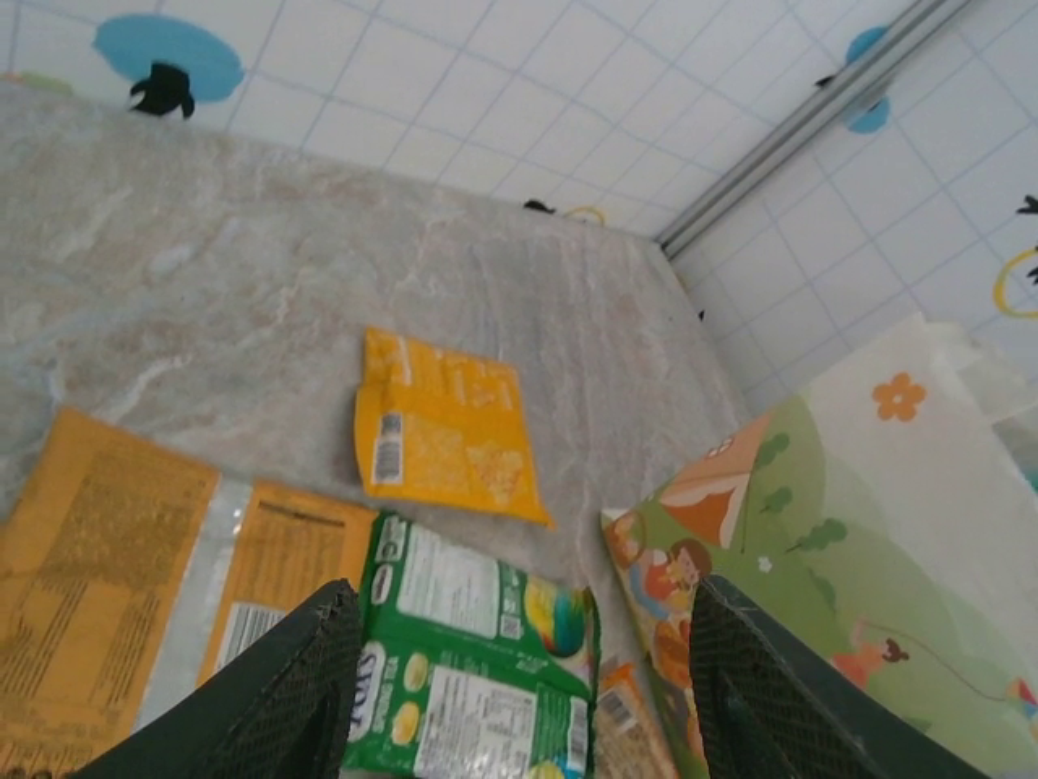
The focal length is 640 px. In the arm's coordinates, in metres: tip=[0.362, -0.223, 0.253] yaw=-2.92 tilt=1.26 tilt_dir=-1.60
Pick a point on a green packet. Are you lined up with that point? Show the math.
Green packet: at (477, 669)
Where the gripper would land if lowered straight down: below the picture
Gap right in the picture ≈ 0.131 m
Gap up in the picture ≈ 0.065 m
Picture right, in the arm's axes = (cos(yaw), sin(yaw)) = (cos(-2.92), sin(-2.92)) = (-0.976, -0.220)
Picture up, in the arm's axes = (-sin(yaw), cos(yaw)) = (0.220, -0.976)
Move = gap right × picture right + gap up × picture up = 0.131 × (-0.976, -0.220) + 0.065 × (0.220, -0.976) = (-0.114, -0.092) m
New position = tip + move = (0.362, -0.223) + (-0.114, -0.092) = (0.248, -0.315) m
Length of the move = √((-0.114)² + (-0.092)²) = 0.146 m
Lined up (within 0.02 m)? 0.146 ≥ 0.02, so no
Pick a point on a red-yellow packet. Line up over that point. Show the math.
Red-yellow packet: at (628, 739)
Where the gripper would land if lowered straight down: below the picture
Gap right in the picture ≈ 0.246 m
Gap up in the picture ≈ 0.047 m
Picture right, in the arm's axes = (cos(yaw), sin(yaw)) = (cos(-2.92), sin(-2.92)) = (-0.976, -0.220)
Picture up, in the arm's axes = (-sin(yaw), cos(yaw)) = (0.220, -0.976)
Move = gap right × picture right + gap up × picture up = 0.246 × (-0.976, -0.220) + 0.047 × (0.220, -0.976) = (-0.230, -0.100) m
New position = tip + move = (0.362, -0.223) + (-0.230, -0.100) = (0.132, -0.323) m
Length of the move = √((-0.230)² + (-0.100)²) = 0.251 m
Lined up before the move (within 0.02 m)? 0.251 ≥ 0.02, so no
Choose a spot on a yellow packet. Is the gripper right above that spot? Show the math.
Yellow packet: at (441, 437)
Where the gripper would land if lowered straight down: below the picture
Gap right in the picture ≈ 0.101 m
Gap up in the picture ≈ 0.202 m
Picture right, in the arm's axes = (cos(yaw), sin(yaw)) = (cos(-2.92), sin(-2.92)) = (-0.976, -0.220)
Picture up, in the arm's axes = (-sin(yaw), cos(yaw)) = (0.220, -0.976)
Move = gap right × picture right + gap up × picture up = 0.101 × (-0.976, -0.220) + 0.202 × (0.220, -0.976) = (-0.054, -0.219) m
New position = tip + move = (0.362, -0.223) + (-0.054, -0.219) = (0.308, -0.442) m
Length of the move = √((-0.054)² + (-0.219)²) = 0.226 m
Lined up (within 0.02 m)? 0.226 ≥ 0.02, so no
